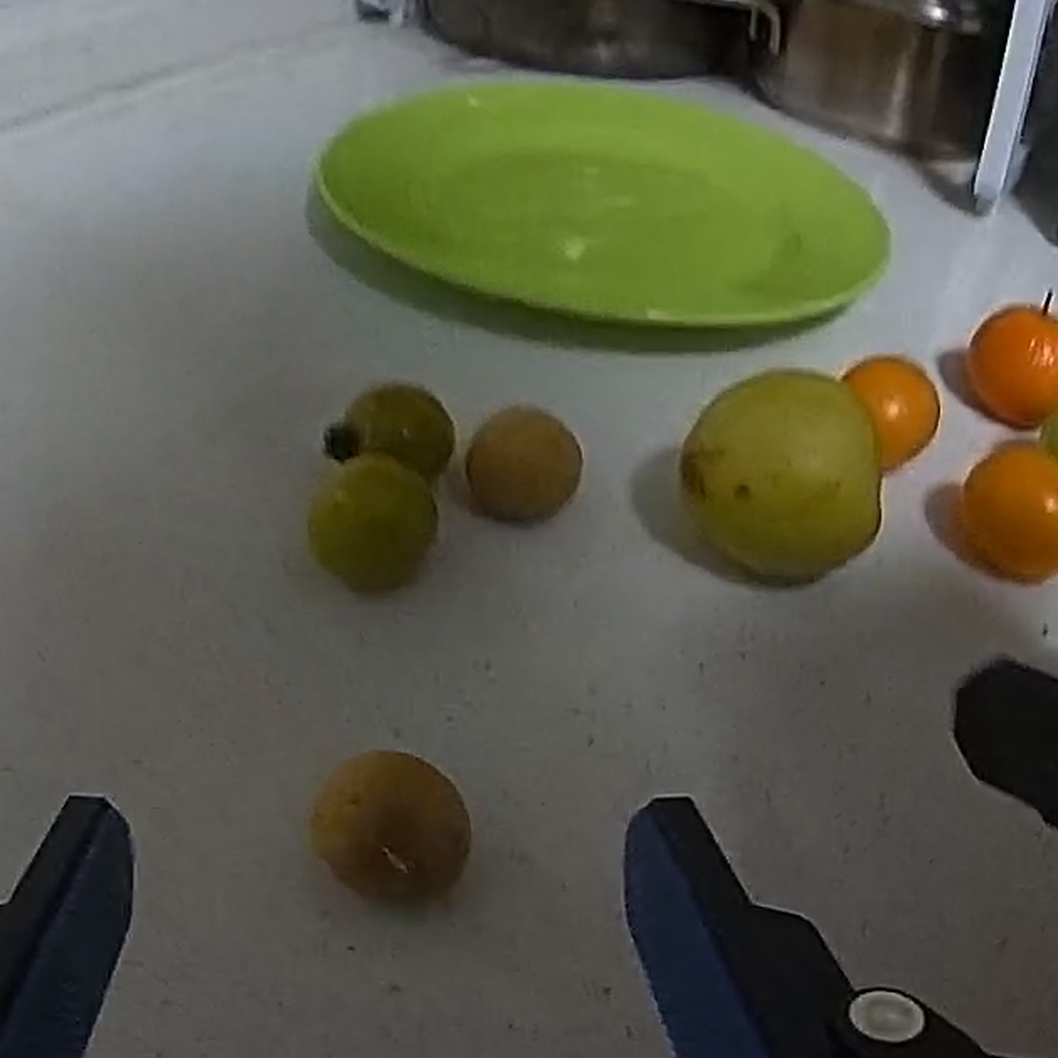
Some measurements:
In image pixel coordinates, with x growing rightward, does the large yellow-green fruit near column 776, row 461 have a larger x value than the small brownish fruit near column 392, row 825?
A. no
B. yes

B. yes

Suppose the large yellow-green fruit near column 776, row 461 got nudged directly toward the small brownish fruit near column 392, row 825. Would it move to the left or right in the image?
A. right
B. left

B. left

